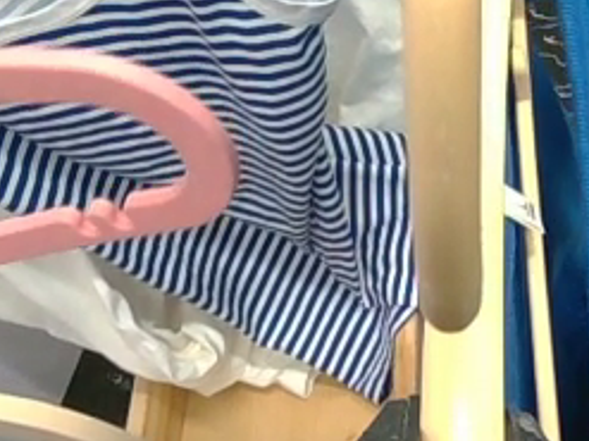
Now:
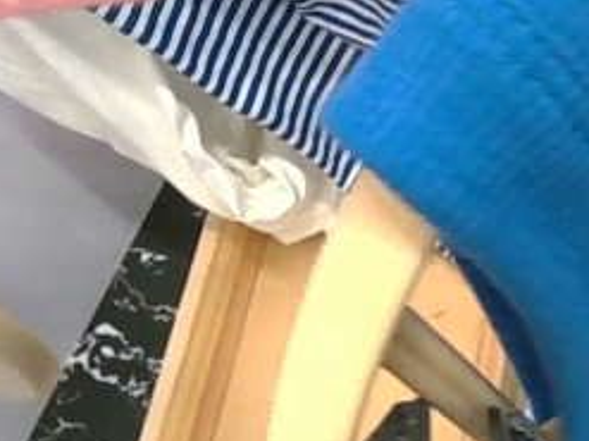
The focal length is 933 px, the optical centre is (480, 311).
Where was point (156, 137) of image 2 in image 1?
[94, 319]
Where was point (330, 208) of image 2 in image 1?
[244, 360]
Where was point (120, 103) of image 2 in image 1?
[60, 295]
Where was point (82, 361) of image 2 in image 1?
out of view
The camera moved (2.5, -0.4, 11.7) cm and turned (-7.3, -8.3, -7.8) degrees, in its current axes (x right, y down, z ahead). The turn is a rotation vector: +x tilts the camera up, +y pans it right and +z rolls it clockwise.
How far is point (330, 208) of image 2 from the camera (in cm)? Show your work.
Match in image 1: (244, 360)
Lens distortion: small
Corrected for the turn = (244, 360) rotated by (7.3, 8.3, 7.8) degrees = (387, 219)
Parallax in x = 387 - 330 = 57 px
Pixels from centre = 387 - 480 = -93 px
Depth = (focal length · move right - pixels from centre · move ahead) / parallax = (933 · 2.5 - (-93) · 11.7) / 57 = (2332.5 - (-1088.1)) / 57 = 3420.6 / 57 = 60.0 cm
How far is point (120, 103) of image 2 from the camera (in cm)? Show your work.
Match in image 1: (60, 295)
Lens distortion: small
Corrected for the turn = (60, 295) rotated by (7.3, 8.3, 7.8) degrees = (222, 133)
Parallax in x = 222 - 120 = 102 px
Pixels from centre = 222 - 480 = -258 px
Depth = (focal length · move right - pixels from centre · move ahead) / parallax = (933 · 2.5 - (-258) · 11.7) / 102 = (2332.5 - (-3018.6)) / 102 = 5351.1 / 102 = 52.5 cm
